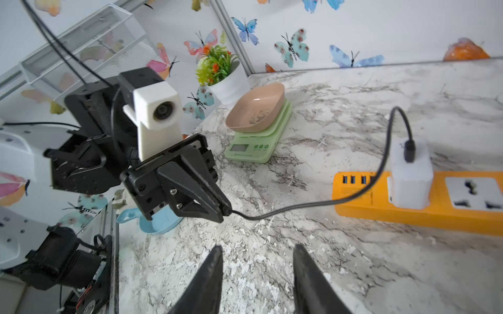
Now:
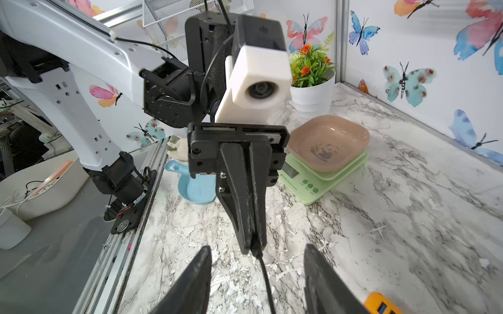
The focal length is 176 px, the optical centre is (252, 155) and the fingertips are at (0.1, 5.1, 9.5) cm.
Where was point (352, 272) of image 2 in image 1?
[319, 180]
